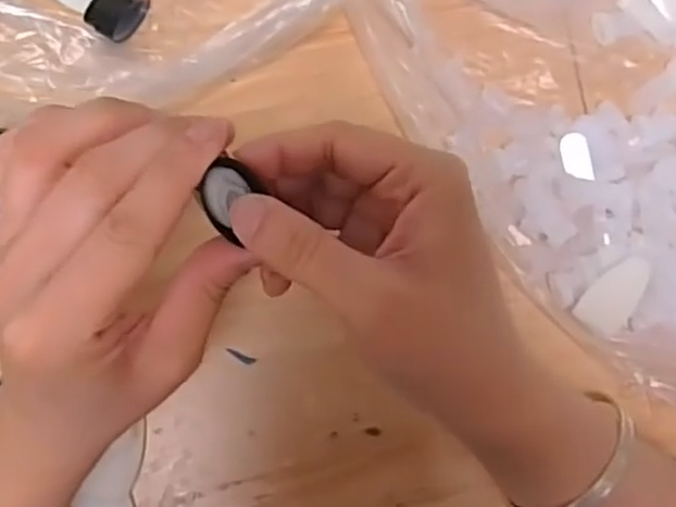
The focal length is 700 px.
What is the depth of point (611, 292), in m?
0.349
